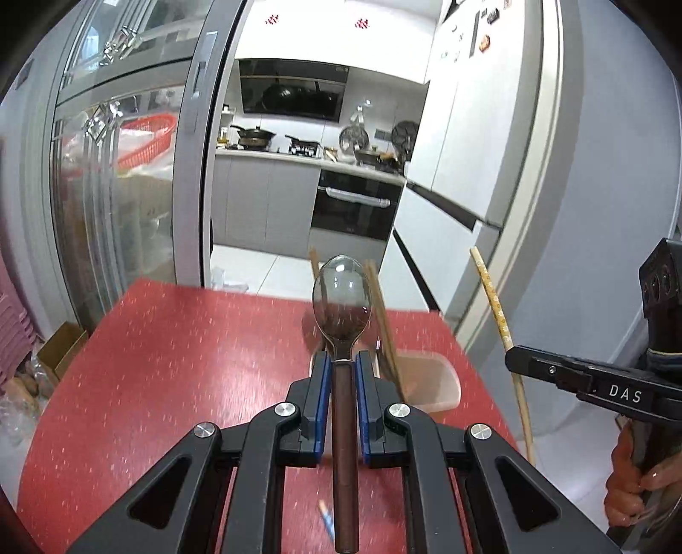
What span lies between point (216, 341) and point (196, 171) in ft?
1.056

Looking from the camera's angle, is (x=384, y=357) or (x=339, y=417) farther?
(x=384, y=357)

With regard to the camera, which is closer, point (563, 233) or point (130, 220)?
point (563, 233)

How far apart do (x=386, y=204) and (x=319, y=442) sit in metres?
1.891

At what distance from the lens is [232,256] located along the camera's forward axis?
1.885 metres

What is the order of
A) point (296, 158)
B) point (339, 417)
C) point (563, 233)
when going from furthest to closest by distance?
1. point (296, 158)
2. point (563, 233)
3. point (339, 417)

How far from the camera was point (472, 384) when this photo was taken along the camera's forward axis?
0.433 metres

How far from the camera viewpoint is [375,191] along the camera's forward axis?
179.3cm

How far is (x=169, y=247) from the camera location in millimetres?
656

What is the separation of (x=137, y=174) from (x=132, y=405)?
0.556 metres

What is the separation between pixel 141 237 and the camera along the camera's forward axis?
560mm

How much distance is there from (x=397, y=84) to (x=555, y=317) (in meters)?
2.206

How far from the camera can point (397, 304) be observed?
111.5 centimetres

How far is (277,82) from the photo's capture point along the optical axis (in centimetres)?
167.5

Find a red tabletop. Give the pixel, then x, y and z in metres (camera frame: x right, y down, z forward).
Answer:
[171,362], at (-0.270, 0.112, 0.338)

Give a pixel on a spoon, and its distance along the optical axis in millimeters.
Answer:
(341, 294), 130 millimeters

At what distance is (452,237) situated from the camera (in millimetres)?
699

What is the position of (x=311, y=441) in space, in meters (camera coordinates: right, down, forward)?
(-0.010, 0.046, 0.071)

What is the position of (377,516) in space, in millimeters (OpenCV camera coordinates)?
(39, 256, 215)
